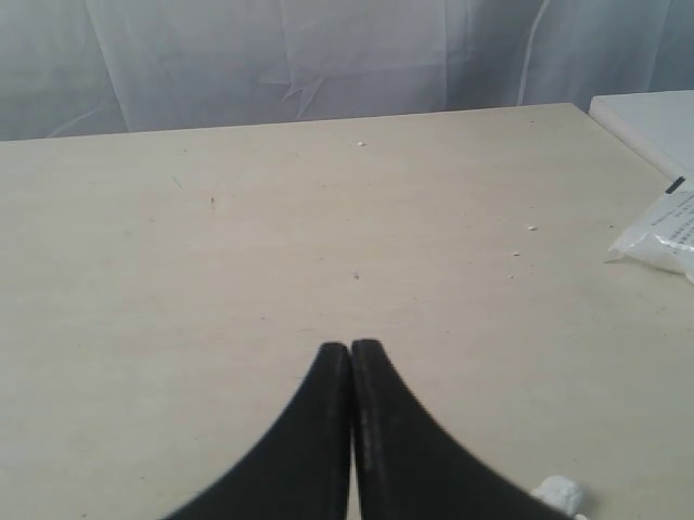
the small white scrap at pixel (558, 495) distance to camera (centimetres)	25.5
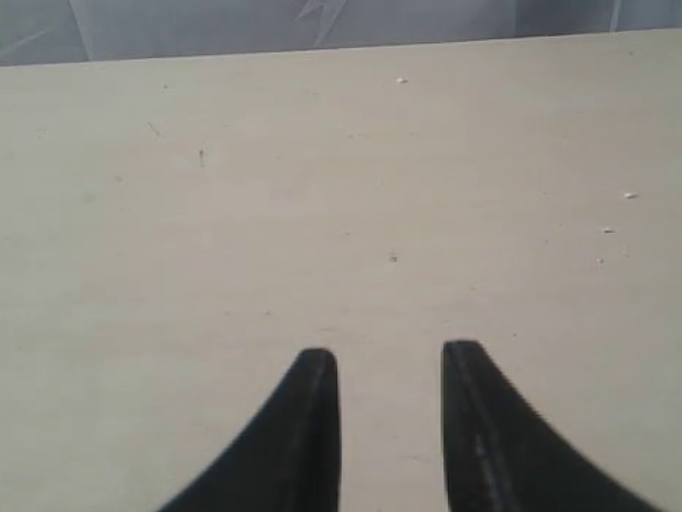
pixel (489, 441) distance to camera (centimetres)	8.5
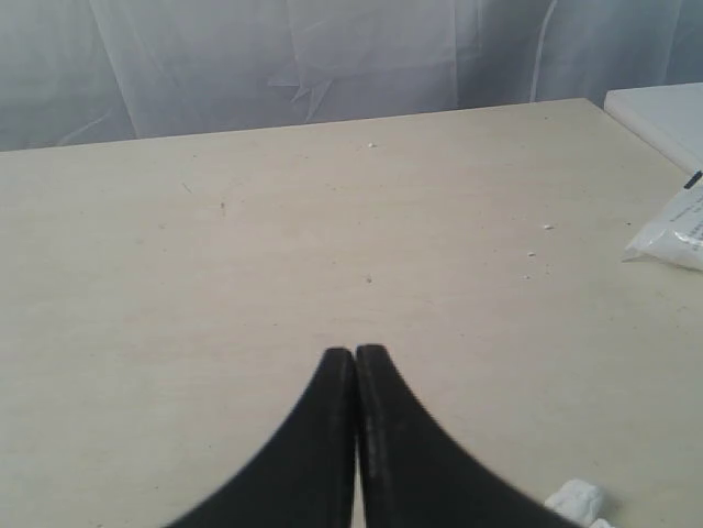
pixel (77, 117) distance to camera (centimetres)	77.2
